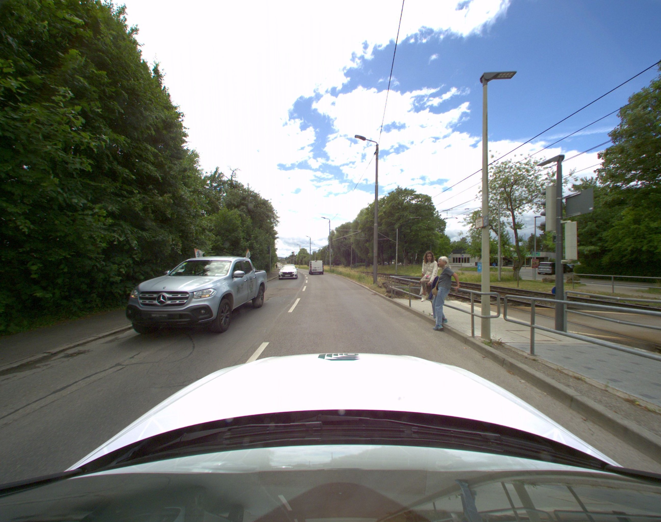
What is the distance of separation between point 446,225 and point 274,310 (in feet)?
193

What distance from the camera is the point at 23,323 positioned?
5475mm

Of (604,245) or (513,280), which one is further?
(604,245)

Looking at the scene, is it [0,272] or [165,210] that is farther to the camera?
[165,210]

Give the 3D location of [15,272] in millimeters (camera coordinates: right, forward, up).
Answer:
(-6769, 5239, -274)

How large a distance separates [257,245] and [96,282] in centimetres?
1586

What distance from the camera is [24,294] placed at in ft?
18.2

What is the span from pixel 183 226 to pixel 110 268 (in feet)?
14.3

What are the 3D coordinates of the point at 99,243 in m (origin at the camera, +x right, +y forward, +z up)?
(-5.83, 6.13, 0.40)

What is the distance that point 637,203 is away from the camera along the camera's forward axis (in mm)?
15016

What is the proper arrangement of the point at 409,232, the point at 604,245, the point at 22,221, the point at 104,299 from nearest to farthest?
the point at 22,221, the point at 104,299, the point at 604,245, the point at 409,232

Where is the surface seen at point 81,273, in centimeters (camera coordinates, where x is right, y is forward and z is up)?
(-689, 673, -37)

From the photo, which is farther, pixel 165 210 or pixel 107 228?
pixel 165 210

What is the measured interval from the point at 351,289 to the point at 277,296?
4314 millimetres

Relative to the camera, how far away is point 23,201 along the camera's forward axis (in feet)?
15.9

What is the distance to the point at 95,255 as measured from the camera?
598cm

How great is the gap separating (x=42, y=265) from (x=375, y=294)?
10268mm

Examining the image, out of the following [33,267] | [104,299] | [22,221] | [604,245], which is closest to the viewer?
[22,221]

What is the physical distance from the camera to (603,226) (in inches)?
1122

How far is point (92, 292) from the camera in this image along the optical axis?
7.31 metres

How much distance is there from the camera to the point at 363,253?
75.6m

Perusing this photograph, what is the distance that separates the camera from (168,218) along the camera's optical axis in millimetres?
8472

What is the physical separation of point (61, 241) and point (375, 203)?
12883mm
